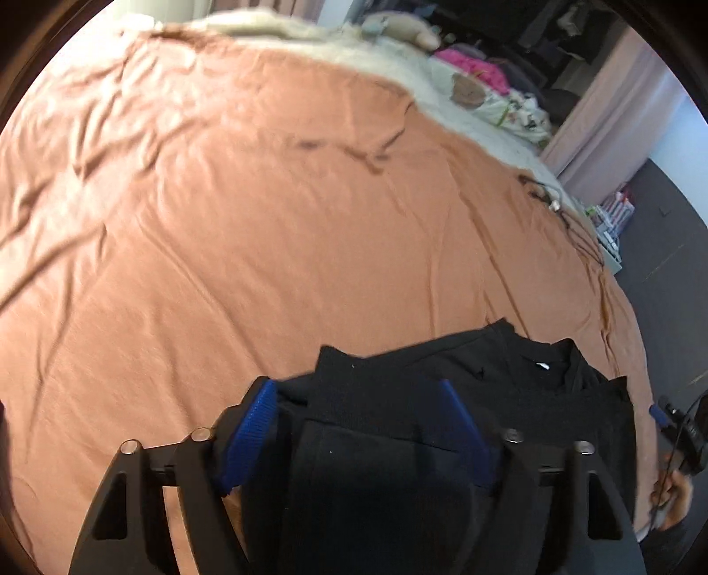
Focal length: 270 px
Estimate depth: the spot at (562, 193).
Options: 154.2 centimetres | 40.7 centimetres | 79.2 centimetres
79.2 centimetres
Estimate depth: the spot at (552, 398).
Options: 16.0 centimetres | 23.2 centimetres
23.2 centimetres
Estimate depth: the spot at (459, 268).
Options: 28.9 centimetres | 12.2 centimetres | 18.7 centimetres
28.9 centimetres
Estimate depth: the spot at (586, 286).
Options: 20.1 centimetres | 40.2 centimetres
40.2 centimetres
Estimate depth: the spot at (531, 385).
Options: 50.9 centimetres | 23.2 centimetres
23.2 centimetres
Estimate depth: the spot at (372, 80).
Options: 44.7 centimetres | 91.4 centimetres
44.7 centimetres
